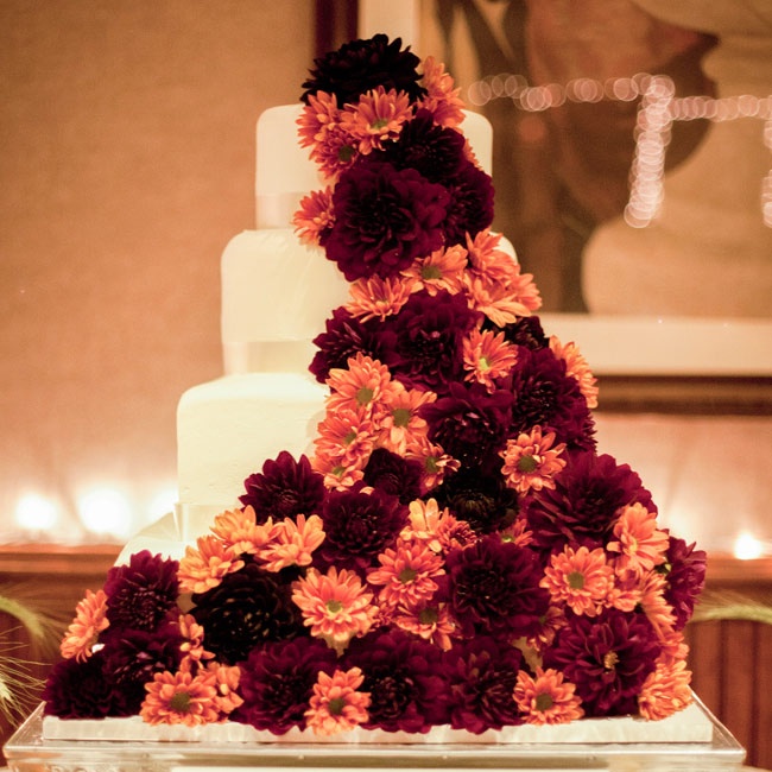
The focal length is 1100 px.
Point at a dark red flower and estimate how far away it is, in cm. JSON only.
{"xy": [583, 501], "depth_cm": 66.6}
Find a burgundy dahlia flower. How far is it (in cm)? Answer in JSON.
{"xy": [384, 220], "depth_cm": 70.5}
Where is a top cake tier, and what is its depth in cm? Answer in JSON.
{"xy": [303, 172], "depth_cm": 80.0}
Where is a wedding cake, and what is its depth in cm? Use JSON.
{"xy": [386, 476], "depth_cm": 68.8}
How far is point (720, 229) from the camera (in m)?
1.146
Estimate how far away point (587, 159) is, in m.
1.133
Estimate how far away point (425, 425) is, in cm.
69.6
